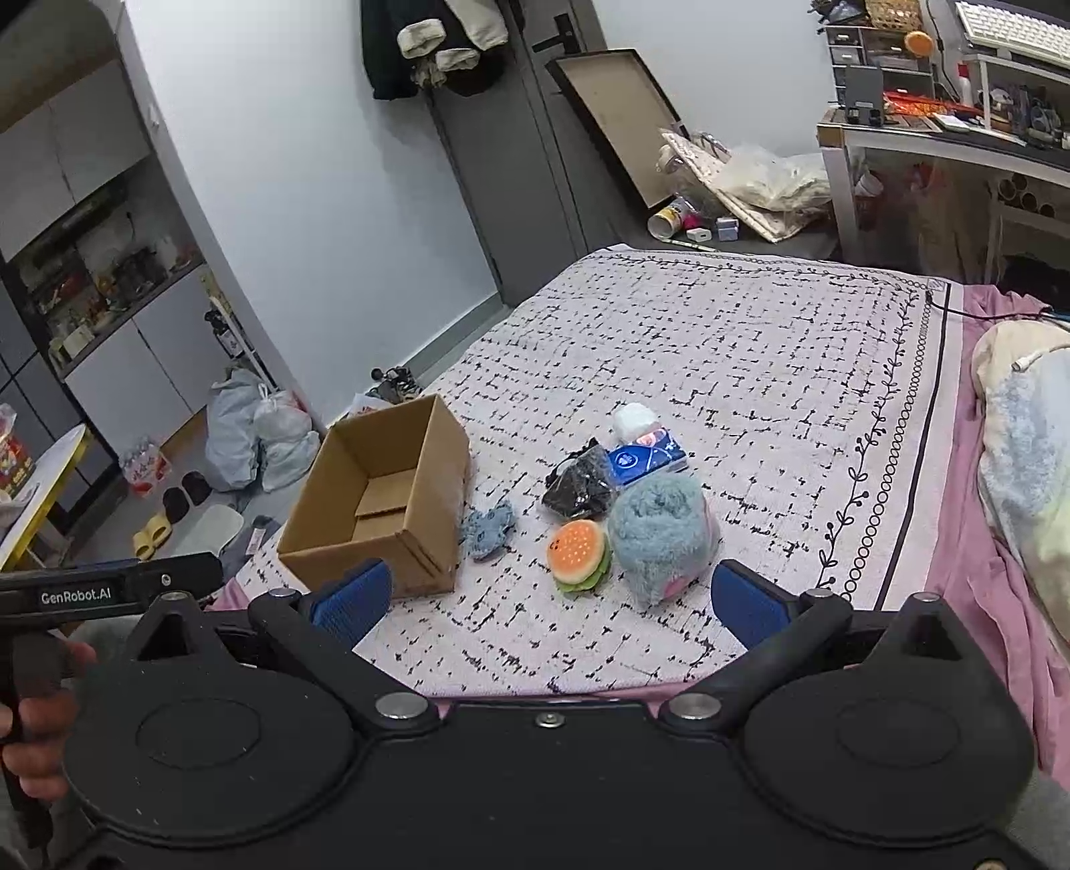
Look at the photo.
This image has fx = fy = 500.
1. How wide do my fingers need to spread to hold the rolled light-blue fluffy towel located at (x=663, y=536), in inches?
3.1 in
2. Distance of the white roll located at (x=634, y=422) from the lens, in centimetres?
48.6 cm
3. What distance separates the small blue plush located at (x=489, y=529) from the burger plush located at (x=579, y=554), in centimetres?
11.6 cm
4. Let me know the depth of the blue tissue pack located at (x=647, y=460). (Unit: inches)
17.7 in
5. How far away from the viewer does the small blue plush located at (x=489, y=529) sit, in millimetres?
465 mm
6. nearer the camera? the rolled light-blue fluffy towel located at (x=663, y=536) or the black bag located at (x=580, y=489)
The rolled light-blue fluffy towel
